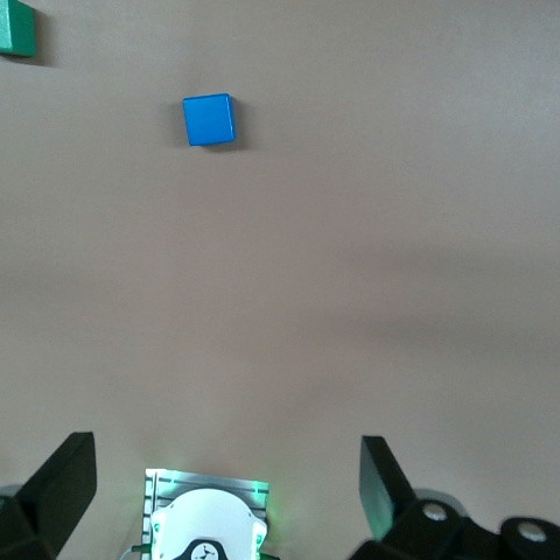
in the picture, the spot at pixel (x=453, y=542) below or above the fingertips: below
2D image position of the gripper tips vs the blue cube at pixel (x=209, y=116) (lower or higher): lower
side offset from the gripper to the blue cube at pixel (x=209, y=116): 0.043m to the left
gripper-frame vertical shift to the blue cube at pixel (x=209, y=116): 0.199m up
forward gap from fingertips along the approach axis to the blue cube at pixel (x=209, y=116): 0.343m
